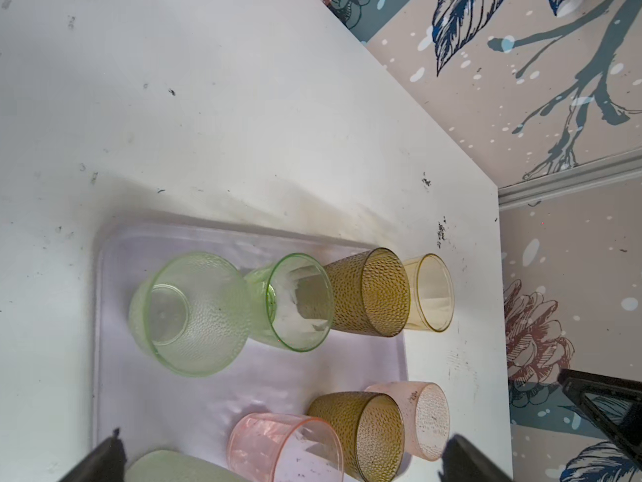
which direction does the amber tumbler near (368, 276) need to be dragged to reach the tray near (171, 411), right or left?
left
in the photo, does the tray near (171, 411) have to go down or up to get to the amber tumbler?
up
Would the gripper's fingertips be past the tray near (171, 411) after a 20 centimetres push forward? True or false?
True
